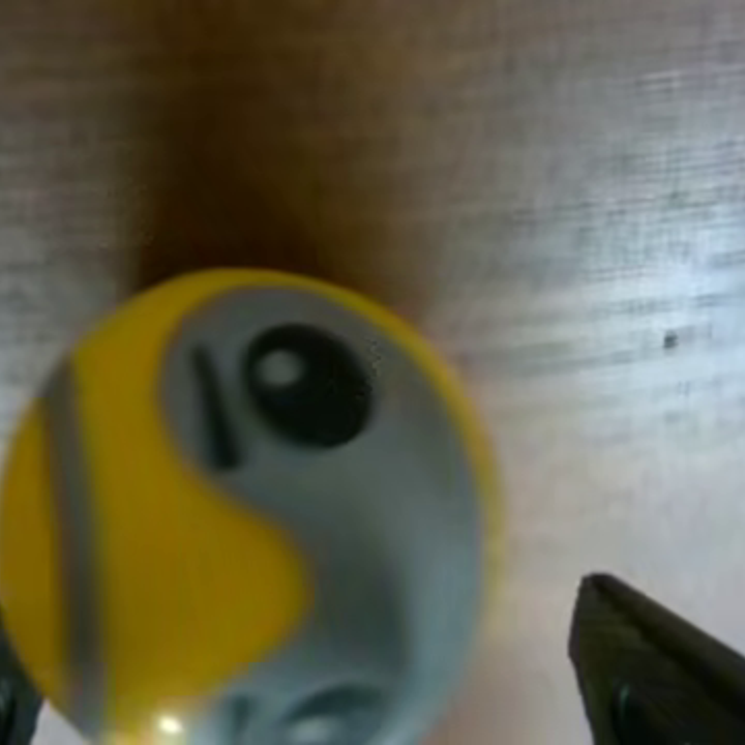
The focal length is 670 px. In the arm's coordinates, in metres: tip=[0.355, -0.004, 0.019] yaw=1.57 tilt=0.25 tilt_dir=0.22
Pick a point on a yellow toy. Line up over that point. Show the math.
Yellow toy: at (247, 514)
Spot straight below the gripper: (301, 449)
Gap right in the image ≈ -0.007 m
Gap up in the image ≈ 0.035 m (as if seen from straight overhead; perspective puts the point's pixel below the landing spot)
Image right, in the arm's axes = (cos(yaw), sin(yaw)) = (cos(1.57), sin(1.57)) = (0.001, 1.000)
Image up, in the arm's axes = (-sin(yaw), cos(yaw)) = (-1.000, 0.001)
Move = gap right * image right + gap up * image up = -0.007 * (0.001, 1.000) + 0.035 * (-1.000, 0.001) = (-0.035, -0.007) m
New position = tip + move = (0.355, -0.004) + (-0.035, -0.007) = (0.320, -0.011) m
Length of the move = sqrt((-0.035)^2 + (-0.007)^2) = 0.036 m
Lined up before the move (within 0.02 m)? 0.036 >= 0.02, so no
